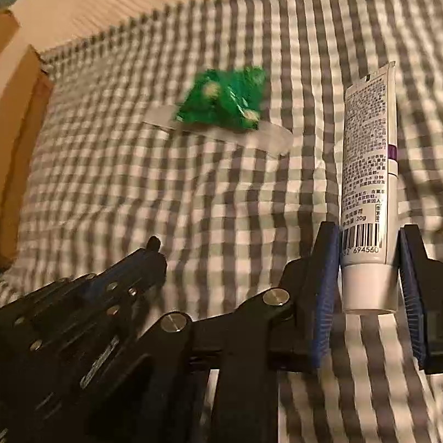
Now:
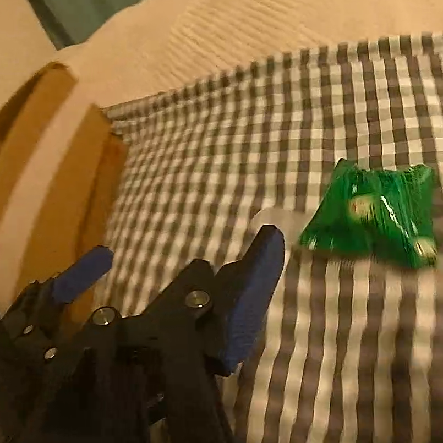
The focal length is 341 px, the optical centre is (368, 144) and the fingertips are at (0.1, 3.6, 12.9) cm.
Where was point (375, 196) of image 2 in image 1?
[222, 84]
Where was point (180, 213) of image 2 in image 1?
[93, 120]
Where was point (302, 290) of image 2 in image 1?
[173, 156]
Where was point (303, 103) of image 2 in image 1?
[187, 36]
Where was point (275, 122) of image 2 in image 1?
[166, 50]
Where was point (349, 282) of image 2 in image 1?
[203, 144]
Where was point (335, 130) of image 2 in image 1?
[206, 52]
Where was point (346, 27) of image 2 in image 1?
out of view
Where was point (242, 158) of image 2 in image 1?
[141, 77]
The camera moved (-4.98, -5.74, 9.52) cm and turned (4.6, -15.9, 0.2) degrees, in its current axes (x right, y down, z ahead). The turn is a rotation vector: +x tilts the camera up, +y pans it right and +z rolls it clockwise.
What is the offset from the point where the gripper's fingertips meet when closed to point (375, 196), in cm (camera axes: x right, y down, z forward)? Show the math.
In image 1: (222, 84)
Lens distortion: too large to triangulate
Depth by eye ~ 18.7 cm
Right of the camera = (x - centre x) * depth / focal length = (375 - 368) * 18.7 / 341 = 0.4 cm
Down from the camera = (y - centre y) * depth / focal length = (196 - 144) * 18.7 / 341 = 2.9 cm
Offset = (right, down, depth) - fingertips = (0.4, 2.9, 18.7) - (0.1, 3.6, 12.9) = (0.3, -0.7, 5.8) cm
Between the fingers? no
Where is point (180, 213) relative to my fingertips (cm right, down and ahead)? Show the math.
In image 1: (93, 120)
Lens distortion: too large to triangulate
Depth by eye ~ 24.7 cm
Right of the camera ~ -15.6 cm
Down from the camera ~ 5.7 cm
Offset = (right, down, depth) - fingertips = (-15.6, 5.7, 24.7) - (0.1, 3.6, 12.9) = (-15.7, 2.1, 11.8) cm
Between the fingers? no
